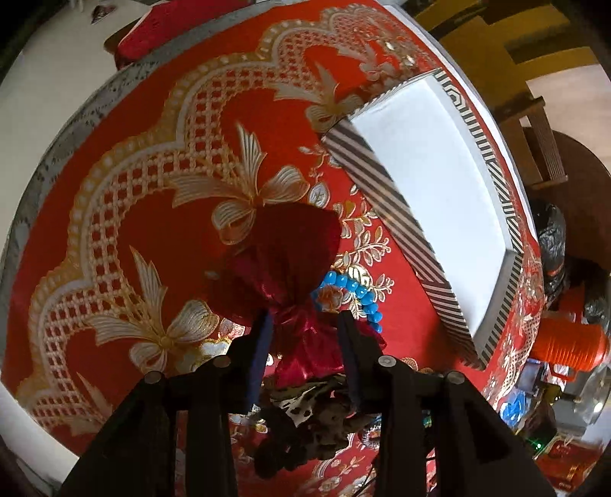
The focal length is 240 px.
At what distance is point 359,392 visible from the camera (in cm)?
6.9

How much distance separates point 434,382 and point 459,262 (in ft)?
0.69

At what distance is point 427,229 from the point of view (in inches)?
7.95

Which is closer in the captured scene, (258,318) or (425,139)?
(258,318)

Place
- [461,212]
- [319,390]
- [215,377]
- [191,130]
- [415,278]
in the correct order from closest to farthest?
[215,377] → [191,130] → [319,390] → [415,278] → [461,212]

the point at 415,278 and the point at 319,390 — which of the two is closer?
the point at 319,390

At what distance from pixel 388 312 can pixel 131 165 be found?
218 mm

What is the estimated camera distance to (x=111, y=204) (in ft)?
0.34

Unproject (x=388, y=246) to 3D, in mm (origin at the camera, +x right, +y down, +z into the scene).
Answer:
(67, -9, 183)

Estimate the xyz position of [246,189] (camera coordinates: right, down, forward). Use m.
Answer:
(-0.037, -0.041, 0.138)

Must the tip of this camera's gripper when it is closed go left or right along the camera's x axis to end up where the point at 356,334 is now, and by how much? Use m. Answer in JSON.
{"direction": "right", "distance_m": 0.022}

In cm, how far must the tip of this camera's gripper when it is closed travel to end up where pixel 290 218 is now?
6.0

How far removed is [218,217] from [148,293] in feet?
0.20

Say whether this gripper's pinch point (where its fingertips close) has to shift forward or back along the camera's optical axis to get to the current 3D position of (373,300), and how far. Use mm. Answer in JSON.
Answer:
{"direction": "forward", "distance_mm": 46}

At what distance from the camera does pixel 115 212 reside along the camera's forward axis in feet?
0.34

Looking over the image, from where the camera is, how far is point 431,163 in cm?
20.8

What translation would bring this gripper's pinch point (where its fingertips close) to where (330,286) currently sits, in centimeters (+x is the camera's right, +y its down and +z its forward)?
(1.7, -1.4, 3.1)

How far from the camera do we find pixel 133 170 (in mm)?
107

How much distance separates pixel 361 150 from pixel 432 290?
0.14m

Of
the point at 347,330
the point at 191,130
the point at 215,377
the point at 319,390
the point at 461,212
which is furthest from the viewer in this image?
the point at 461,212

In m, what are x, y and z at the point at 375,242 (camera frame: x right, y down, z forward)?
(0.054, -0.011, 0.177)

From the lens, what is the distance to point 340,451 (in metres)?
0.17

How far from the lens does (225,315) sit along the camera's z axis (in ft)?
0.43

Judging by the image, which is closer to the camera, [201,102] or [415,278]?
[201,102]

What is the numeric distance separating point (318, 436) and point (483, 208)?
339 millimetres

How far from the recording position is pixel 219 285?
131 millimetres

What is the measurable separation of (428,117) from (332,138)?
164 mm
